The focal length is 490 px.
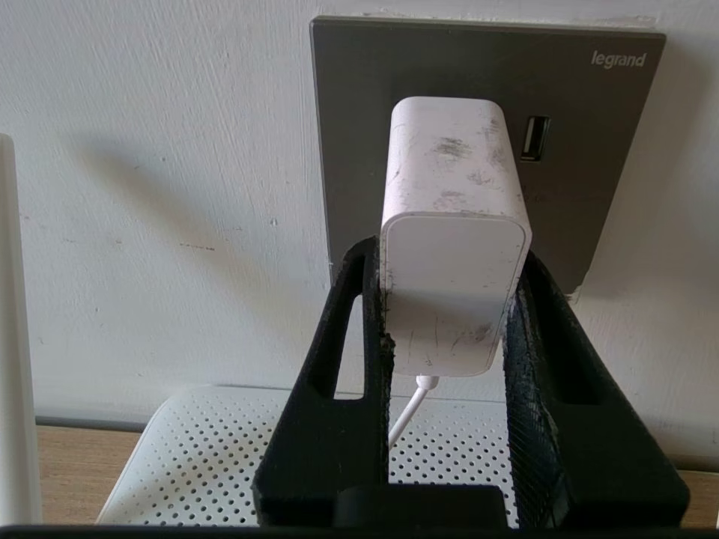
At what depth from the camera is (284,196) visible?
157mm

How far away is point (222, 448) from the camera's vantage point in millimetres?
200

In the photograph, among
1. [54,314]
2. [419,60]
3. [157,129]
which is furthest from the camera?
[54,314]

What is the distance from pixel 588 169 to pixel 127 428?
0.231 metres

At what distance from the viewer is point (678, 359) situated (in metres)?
0.178

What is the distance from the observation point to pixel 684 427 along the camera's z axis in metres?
0.199

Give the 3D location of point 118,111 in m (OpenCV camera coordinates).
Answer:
(-0.070, -0.046, 0.147)

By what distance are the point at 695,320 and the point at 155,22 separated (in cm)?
19.9

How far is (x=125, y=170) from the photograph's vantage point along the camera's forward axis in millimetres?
158

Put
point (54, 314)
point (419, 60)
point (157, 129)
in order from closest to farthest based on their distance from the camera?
point (419, 60) < point (157, 129) < point (54, 314)

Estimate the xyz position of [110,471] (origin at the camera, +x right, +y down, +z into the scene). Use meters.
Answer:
(-0.111, 0.091, 0.224)

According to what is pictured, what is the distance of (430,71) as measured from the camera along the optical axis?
0.120 m

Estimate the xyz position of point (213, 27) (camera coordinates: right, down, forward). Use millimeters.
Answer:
(-38, -64, 132)

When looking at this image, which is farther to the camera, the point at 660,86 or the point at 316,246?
the point at 316,246

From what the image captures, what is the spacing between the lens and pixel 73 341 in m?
0.206

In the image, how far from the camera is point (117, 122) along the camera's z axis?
0.491ft

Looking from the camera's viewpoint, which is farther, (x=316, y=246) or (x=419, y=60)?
(x=316, y=246)

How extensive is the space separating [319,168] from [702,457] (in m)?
0.214

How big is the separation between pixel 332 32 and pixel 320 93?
0.015 m

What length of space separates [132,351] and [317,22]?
5.99 inches

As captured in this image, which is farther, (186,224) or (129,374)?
(129,374)

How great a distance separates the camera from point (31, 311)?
0.651ft

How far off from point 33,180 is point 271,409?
4.74 inches
